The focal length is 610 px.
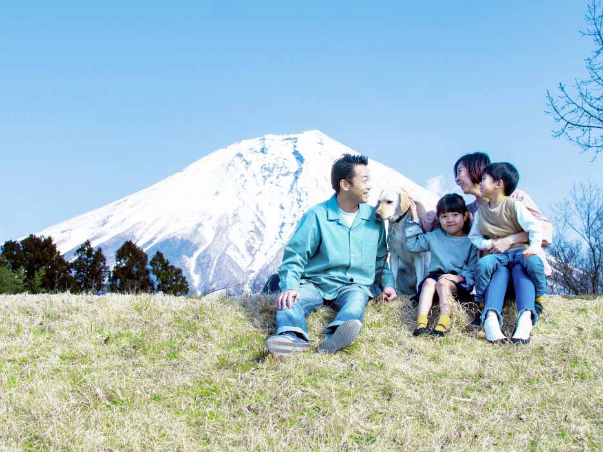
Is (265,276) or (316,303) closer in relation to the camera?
(316,303)

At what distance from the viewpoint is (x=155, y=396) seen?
4.82 metres

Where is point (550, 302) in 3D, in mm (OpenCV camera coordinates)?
(2770, 851, 6750)

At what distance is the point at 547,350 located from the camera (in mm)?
5422

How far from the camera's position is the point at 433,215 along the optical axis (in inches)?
255

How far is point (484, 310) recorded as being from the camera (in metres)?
5.71

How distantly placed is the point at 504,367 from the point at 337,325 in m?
1.45

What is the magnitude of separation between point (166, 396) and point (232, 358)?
0.79 meters

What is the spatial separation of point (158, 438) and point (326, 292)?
7.61 feet

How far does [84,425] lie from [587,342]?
435 cm

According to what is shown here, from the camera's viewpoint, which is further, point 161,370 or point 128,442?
point 161,370

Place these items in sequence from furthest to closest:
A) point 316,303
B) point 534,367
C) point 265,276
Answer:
point 265,276 → point 316,303 → point 534,367

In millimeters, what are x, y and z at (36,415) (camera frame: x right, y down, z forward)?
(-1907, 1367, 4460)

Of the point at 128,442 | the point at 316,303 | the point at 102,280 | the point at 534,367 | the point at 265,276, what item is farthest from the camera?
the point at 265,276

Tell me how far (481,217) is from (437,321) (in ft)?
3.63

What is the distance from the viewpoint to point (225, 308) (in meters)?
6.50

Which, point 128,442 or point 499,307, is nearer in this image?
point 128,442

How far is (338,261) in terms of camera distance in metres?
6.01

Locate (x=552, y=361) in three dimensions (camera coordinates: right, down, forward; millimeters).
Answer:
(2158, 1165, 5231)

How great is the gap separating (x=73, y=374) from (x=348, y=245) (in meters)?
2.75

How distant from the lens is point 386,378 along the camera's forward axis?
4893 millimetres

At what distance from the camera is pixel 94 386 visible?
4873mm

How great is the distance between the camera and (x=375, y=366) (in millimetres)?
5152
